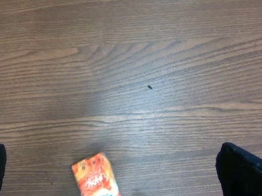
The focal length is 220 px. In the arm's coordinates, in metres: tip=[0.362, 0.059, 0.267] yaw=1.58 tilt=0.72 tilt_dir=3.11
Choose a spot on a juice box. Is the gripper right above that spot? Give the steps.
Juice box: at (96, 177)
Spot straight below the gripper: (102, 139)
Gap right in the picture ~ -0.009 m
Gap up in the picture ~ -0.053 m
Picture right, in the arm's axes = (cos(yaw), sin(yaw)) = (cos(1.58), sin(1.58)) = (-0.009, 1.000)
Picture up, in the arm's axes = (-sin(yaw), cos(yaw)) = (-1.000, -0.009)
Move = gap right * picture right + gap up * picture up = -0.009 * (-0.009, 1.000) + (-0.053) * (-1.000, -0.009) = (0.053, -0.009) m
Target = tip + move = (0.362, 0.059) + (0.053, -0.009) = (0.415, 0.050) m
Length of the move = sqrt(0.053**2 + (-0.009)**2) = 0.054 m
Lined up (within 0.02 m)? 0.054 >= 0.02, so no
